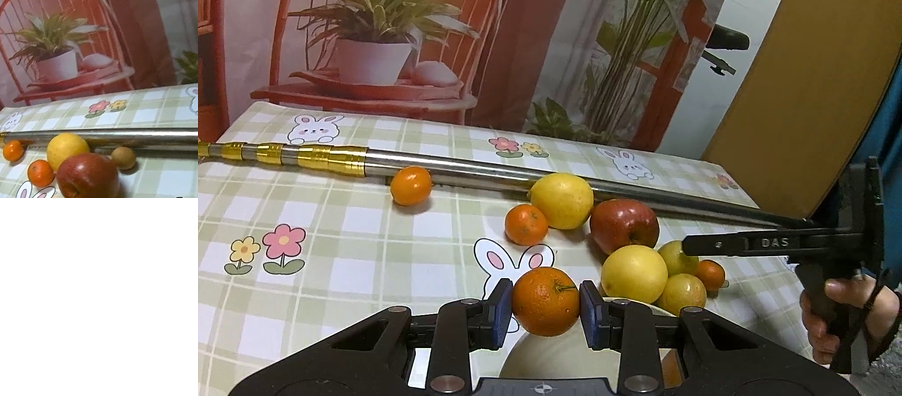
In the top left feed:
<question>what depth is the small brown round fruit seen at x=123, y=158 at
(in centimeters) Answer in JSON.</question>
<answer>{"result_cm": 24.3}</answer>
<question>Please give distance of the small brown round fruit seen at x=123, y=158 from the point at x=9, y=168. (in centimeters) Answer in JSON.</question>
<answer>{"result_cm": 22.5}</answer>
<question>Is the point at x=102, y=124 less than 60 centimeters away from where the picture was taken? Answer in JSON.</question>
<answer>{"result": true}</answer>
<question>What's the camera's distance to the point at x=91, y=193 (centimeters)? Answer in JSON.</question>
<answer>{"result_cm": 19.2}</answer>
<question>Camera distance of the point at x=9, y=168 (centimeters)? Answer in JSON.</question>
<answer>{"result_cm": 35.9}</answer>
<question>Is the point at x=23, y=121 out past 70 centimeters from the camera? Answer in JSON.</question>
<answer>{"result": false}</answer>
